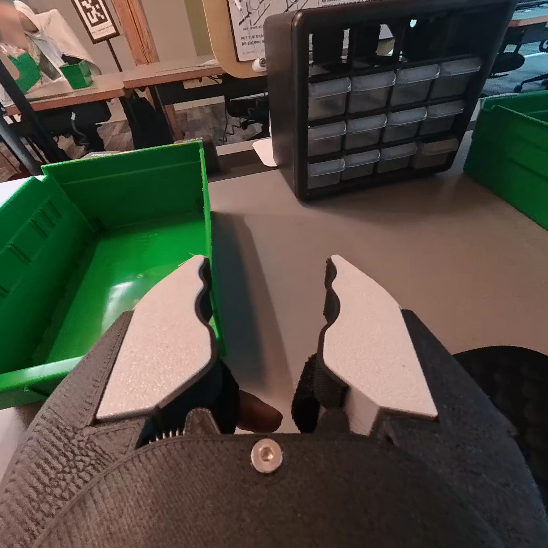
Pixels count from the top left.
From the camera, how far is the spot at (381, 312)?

0.089 m

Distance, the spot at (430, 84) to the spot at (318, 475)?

0.464 m

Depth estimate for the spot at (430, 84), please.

0.351 m

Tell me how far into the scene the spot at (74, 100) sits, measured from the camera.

1.300 m

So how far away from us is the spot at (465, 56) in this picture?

0.335 m

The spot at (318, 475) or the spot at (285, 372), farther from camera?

the spot at (285, 372)

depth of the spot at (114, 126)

3.468 m

